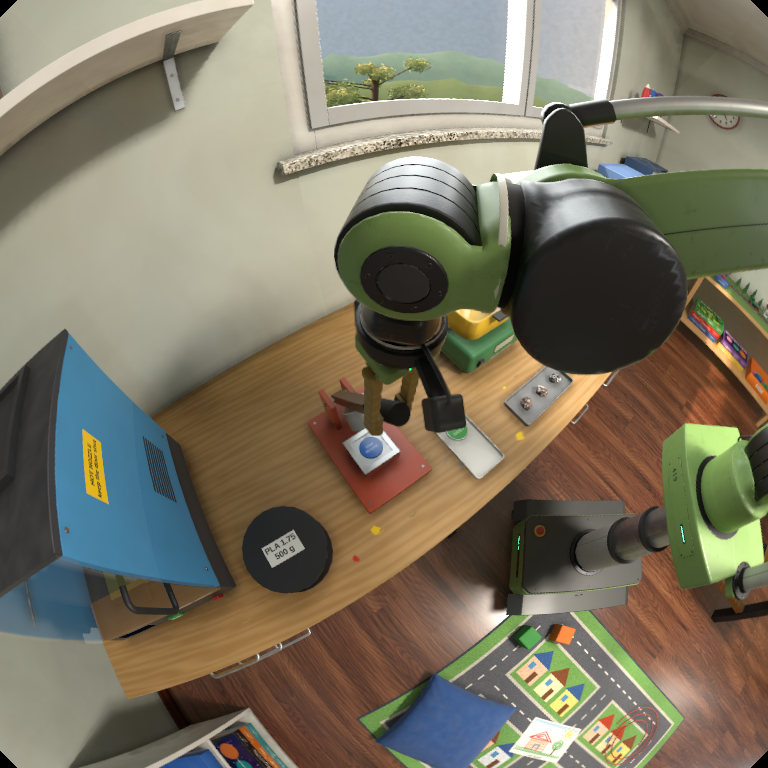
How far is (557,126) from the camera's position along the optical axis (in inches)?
5.26

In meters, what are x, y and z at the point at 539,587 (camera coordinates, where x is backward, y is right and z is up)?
(-0.924, 0.578, -0.756)

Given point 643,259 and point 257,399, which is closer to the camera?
point 643,259

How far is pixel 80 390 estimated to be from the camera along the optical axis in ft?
1.031

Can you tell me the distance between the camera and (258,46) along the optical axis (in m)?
0.297

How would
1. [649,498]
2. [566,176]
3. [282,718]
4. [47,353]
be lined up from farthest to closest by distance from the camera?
[649,498] → [282,718] → [47,353] → [566,176]

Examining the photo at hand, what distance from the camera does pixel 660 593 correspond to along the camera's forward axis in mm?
949

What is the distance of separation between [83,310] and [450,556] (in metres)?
1.499

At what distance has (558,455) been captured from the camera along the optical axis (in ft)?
4.823

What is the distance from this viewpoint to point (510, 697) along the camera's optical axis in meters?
0.812

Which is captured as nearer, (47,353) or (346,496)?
(47,353)

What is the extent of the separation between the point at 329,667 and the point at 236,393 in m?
1.190

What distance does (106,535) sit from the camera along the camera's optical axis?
23.3 centimetres

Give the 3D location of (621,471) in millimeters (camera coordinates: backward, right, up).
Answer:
(-1376, 1304, -480)

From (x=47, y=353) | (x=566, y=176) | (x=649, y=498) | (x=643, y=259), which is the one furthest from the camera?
(x=649, y=498)

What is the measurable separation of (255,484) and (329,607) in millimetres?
287

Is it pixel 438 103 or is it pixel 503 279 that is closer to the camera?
pixel 503 279

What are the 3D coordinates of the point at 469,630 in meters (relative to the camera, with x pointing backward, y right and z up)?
(-1.032, 0.359, -1.034)

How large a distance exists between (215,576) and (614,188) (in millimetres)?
662

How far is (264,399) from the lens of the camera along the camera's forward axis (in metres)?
0.723

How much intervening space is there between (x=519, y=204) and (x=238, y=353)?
78.9 cm

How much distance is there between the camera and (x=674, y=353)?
6.023 ft

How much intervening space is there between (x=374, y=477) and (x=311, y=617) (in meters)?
0.296
